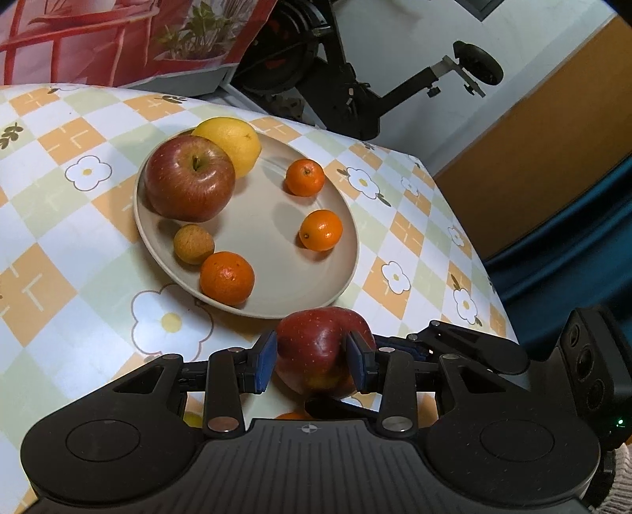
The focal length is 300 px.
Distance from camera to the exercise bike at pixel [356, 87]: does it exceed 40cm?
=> Yes
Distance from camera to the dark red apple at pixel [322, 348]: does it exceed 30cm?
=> No
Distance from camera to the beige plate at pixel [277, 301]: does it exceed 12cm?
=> Yes
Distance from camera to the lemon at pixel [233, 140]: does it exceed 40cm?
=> No
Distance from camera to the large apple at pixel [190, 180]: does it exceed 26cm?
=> No
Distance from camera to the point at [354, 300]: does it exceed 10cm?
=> Yes
